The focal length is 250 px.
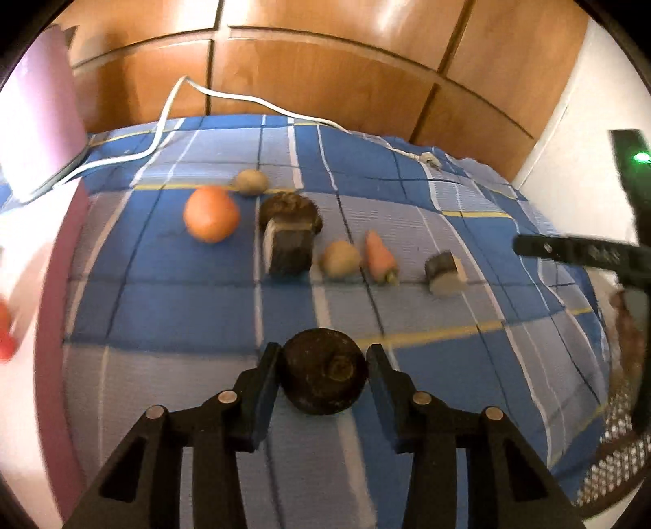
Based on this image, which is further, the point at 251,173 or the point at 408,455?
the point at 251,173

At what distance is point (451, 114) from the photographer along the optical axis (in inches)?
14.86

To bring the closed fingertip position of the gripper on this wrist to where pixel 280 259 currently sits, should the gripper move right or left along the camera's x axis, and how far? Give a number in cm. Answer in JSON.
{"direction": "left", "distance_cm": 2.5}

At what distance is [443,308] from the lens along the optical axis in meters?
0.185

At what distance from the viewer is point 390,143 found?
0.386 meters

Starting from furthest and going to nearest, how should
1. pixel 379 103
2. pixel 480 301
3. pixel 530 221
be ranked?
1. pixel 530 221
2. pixel 379 103
3. pixel 480 301

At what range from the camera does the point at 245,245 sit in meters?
0.176

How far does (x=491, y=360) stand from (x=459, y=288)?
0.067 meters

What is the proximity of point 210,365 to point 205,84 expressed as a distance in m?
0.419

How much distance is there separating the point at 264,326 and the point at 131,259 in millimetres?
112

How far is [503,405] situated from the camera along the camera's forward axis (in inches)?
5.41

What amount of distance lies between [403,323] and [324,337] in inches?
3.06

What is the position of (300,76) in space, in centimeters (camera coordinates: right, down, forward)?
(-3.8, -33.4, 30.1)

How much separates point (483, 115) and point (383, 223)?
0.450 m

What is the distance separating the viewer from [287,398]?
0.390ft

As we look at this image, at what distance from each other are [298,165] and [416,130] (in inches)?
12.32

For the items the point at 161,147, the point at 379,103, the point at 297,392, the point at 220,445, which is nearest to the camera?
the point at 220,445

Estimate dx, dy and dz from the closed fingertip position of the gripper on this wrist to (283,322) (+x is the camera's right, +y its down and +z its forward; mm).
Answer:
(-23, -12, 17)

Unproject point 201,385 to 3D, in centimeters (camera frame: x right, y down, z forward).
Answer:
(-6.3, 5.3, 11.1)

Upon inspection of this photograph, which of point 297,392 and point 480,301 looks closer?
point 297,392

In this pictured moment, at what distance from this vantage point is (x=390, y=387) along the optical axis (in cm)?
8.2

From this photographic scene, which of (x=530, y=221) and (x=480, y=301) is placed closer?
(x=480, y=301)

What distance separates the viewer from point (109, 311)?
11.4 cm

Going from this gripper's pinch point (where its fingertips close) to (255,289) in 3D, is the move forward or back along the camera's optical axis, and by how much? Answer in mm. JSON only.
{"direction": "forward", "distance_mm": 25}

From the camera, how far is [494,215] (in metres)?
0.278

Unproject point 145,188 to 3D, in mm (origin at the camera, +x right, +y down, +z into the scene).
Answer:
(-173, -92, 184)

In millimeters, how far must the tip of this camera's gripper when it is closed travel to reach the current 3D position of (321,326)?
23
